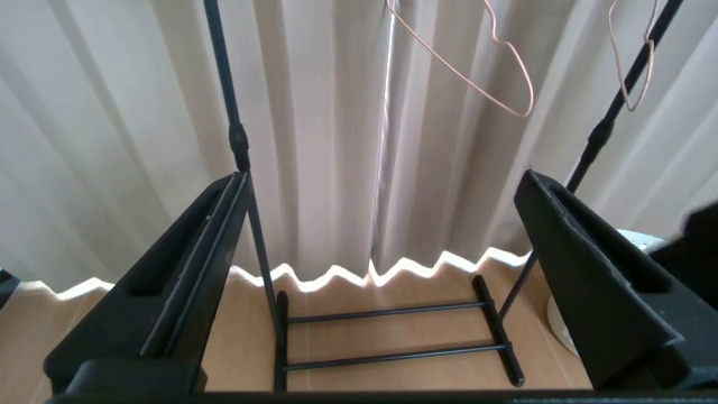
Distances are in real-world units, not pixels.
[INFO] distance from the point at [533, 82] to the point at [65, 244]: 151.1 cm
[INFO] distance from the point at [664, 93] to the point at [28, 269]: 208.6 cm
[INFO] distance from the point at [237, 46] to the point at [77, 85]: 38.4 cm
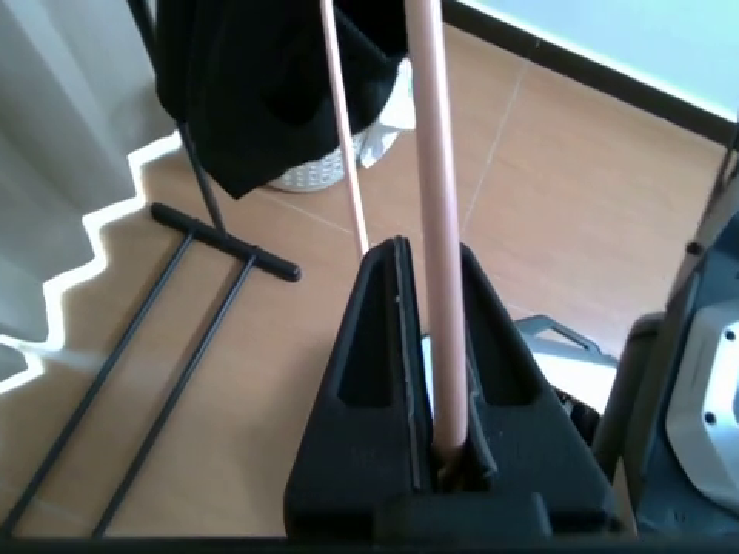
[INFO] distance from the point at [548, 126] to the point at [254, 436]: 119.2 cm
[INFO] distance from the point at [598, 63] to the point at [311, 213]: 97.0 cm
[INFO] distance from the point at [94, 410] to the point at [140, 186]: 56.0 cm
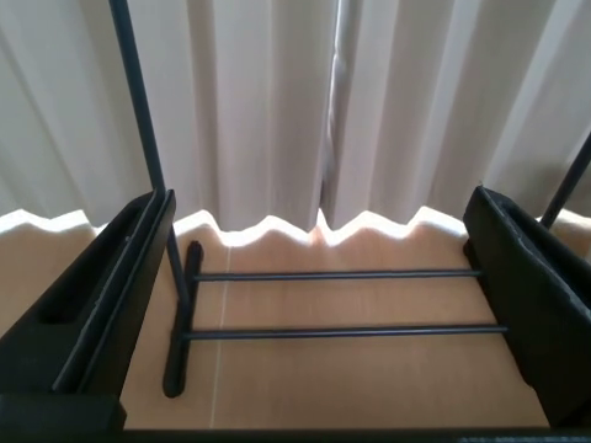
[INFO] distance from the point at [418, 208] to the point at [393, 299]: 29.5 cm
[INFO] distance from the point at [278, 357] to the point at [19, 85]: 81.7 cm
[INFO] distance from the point at [22, 252] to the point at [405, 172]: 107.0 cm
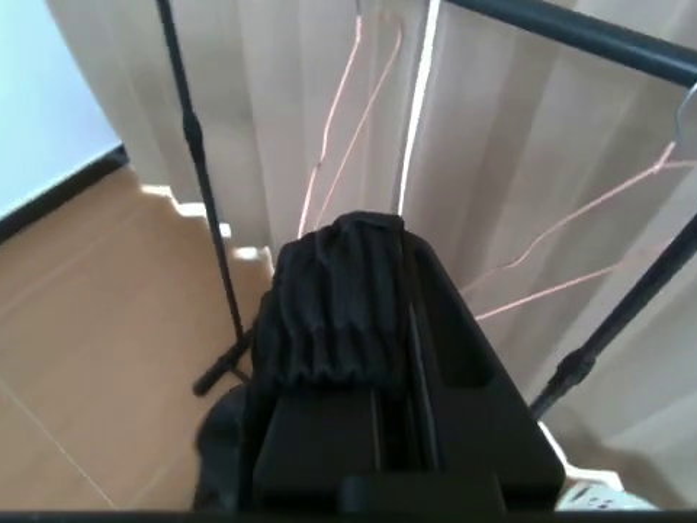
[INFO] distance from the point at [234, 55] to the point at [99, 469]: 114.3 cm
[INFO] distance from the point at [456, 80] to the point at [113, 208]: 160.7 cm
[INFO] distance from the point at [645, 257] to the point at [16, 233]: 203.8 cm
